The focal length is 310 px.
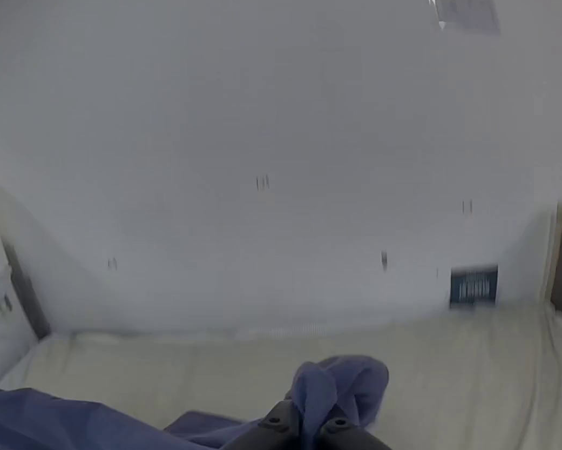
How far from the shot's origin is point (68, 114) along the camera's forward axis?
0.94 metres

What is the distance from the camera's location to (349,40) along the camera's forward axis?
2.483 feet

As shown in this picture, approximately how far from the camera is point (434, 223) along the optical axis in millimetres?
831

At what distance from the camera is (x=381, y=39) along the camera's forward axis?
0.74 m

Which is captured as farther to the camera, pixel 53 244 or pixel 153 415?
pixel 53 244

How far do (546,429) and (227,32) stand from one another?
122.4cm

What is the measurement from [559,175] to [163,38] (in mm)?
1333

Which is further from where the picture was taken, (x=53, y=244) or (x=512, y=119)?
(x=53, y=244)

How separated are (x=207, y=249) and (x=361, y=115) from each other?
2.009 feet

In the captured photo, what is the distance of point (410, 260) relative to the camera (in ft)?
2.84

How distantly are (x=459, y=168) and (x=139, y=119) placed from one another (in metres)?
0.99

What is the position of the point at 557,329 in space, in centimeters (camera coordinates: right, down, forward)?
(72.6, 24.8, 54.8)

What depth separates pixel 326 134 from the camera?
2.721 ft

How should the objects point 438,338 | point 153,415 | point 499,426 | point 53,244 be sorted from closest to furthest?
point 499,426
point 153,415
point 438,338
point 53,244

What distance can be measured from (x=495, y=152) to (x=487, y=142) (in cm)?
4.0

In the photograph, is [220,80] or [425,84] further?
[220,80]

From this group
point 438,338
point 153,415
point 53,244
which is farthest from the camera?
point 53,244

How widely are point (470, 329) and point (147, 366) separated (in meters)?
0.94

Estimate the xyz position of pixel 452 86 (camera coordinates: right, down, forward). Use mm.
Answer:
(471, -414, 734)

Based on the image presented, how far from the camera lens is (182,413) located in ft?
1.92

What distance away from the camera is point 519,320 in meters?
0.67

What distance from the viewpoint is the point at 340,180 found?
851mm

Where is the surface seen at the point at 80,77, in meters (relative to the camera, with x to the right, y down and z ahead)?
(-0.726, -0.555, 0.895)
